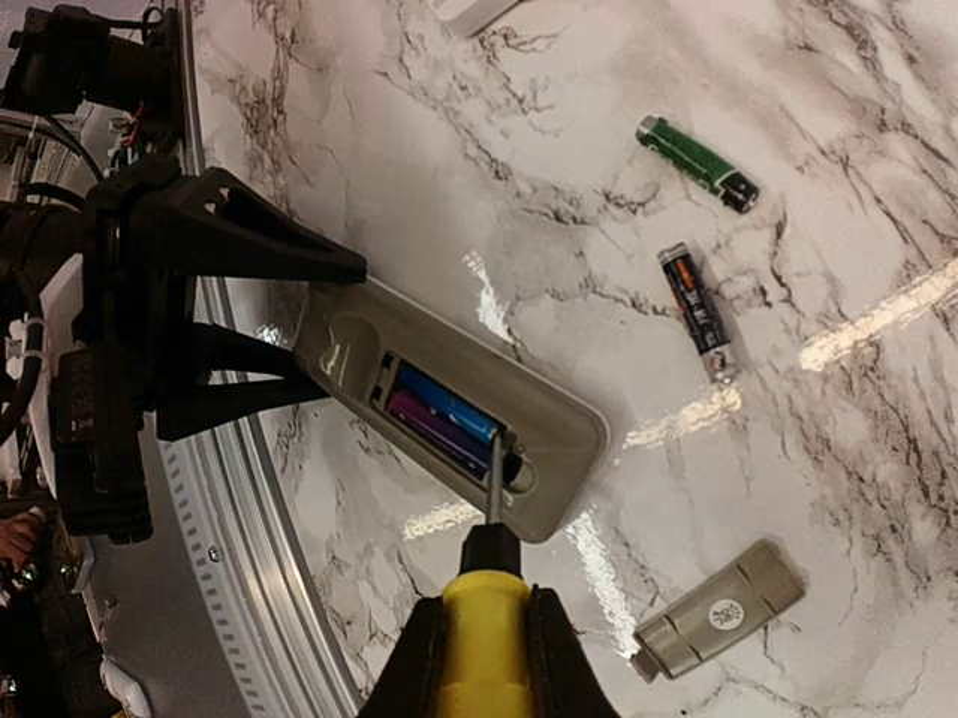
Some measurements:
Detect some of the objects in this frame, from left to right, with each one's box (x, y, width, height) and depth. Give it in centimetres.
1. white plastic object: [28, 254, 54, 243], 14.3 cm
2. white plastic object: [100, 657, 51, 61], 42.8 cm
3. purple battery: [386, 390, 105, 90], 17.3 cm
4. blue battery: [397, 362, 101, 82], 16.9 cm
5. green battery: [636, 115, 123, 99], 13.7 cm
6. black battery: [657, 244, 79, 139], 14.2 cm

